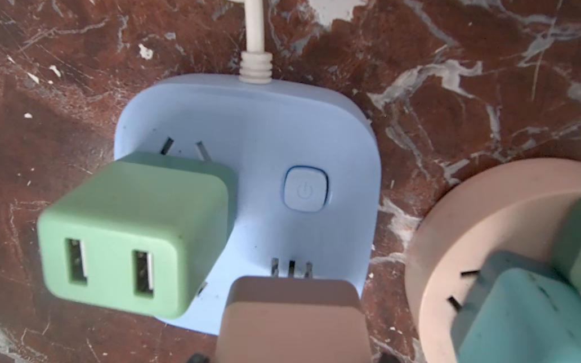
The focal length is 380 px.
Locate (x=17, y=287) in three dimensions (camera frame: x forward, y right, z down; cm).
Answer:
(20.6, -14.6, 5.2)

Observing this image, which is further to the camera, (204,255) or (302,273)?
(302,273)

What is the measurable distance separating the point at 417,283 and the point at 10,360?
0.232 m

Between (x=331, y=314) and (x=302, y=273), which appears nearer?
(x=331, y=314)

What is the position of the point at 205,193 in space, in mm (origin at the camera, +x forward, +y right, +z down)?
(111, -25, 3)

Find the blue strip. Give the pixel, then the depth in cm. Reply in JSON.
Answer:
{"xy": [258, 129], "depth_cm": 12.9}

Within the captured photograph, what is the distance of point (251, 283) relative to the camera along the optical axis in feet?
0.381

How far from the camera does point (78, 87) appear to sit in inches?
6.37

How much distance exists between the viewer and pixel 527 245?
0.134 metres

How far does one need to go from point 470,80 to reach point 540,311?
0.079 metres

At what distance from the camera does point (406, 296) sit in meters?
0.177

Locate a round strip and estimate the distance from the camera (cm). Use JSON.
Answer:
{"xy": [516, 188], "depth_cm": 13.6}

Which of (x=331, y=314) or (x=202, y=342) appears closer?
(x=331, y=314)

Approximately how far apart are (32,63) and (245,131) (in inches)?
4.15

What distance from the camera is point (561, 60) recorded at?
5.45 inches

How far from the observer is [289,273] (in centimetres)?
14.6

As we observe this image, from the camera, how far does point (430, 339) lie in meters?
0.153

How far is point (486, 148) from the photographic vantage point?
0.153 meters

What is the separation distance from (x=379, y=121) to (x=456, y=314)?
7.5cm

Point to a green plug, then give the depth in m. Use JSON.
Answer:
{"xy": [135, 234], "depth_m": 0.093}
